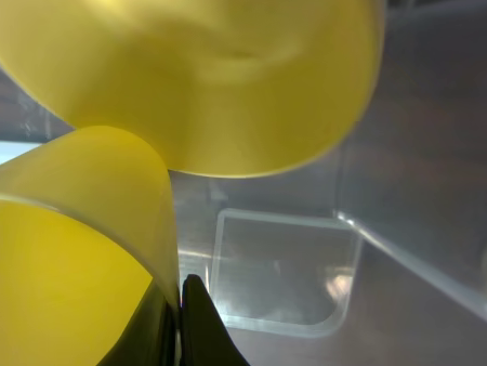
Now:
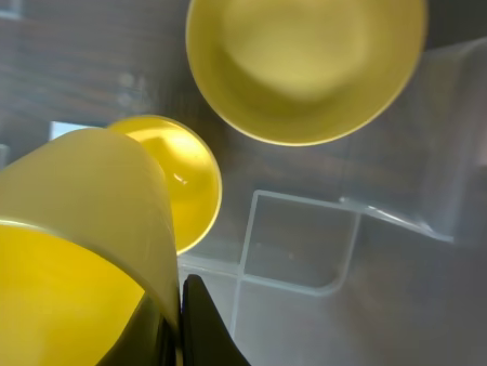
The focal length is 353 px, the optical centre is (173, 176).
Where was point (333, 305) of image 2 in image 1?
[332, 347]
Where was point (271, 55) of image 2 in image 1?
[225, 21]
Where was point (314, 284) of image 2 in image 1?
[306, 323]
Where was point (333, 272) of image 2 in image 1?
[330, 307]
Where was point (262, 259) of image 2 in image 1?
[237, 297]
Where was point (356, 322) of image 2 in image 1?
[362, 364]
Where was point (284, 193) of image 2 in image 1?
[259, 211]
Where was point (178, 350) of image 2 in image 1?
on the gripper
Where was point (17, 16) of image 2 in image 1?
out of view
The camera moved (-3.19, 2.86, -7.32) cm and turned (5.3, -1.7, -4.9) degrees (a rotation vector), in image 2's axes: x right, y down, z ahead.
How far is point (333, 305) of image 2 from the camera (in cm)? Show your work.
Same point in image 1: (332, 347)
Lens distortion: small
Without the rotation = (332, 347) rotated by (-5.3, 1.7, 4.9) degrees = (336, 407)
Disparity in y = 407 - 305 = 102 px
Pixels from centre = 407 - 176 = 231 px
Depth = (focal length * move down - pixels from centre * move ahead) / disparity = (353 * 2.86 - 231 * (-7.32)) / 102 = (1009.58 - (-1690.92)) / 102 = 2700.5 / 102 = 26.5 cm
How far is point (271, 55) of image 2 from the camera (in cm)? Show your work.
Same point in image 1: (225, 21)
Lens distortion: small
Without the rotation = (225, 21) rotated by (-5.3, 1.7, 4.9) degrees = (245, 63)
Disparity in x = 245 - 271 = -26 px
Pixels from centre = 245 - 173 = 72 px
Depth = (focal length * move right - pixels from centre * move ahead) / disparity = (353 * (-3.19) - 72 * (-7.32)) / (-26) = (-1126.07 - (-527.04)) / (-26) = -599.03 / (-26) = 23.0 cm
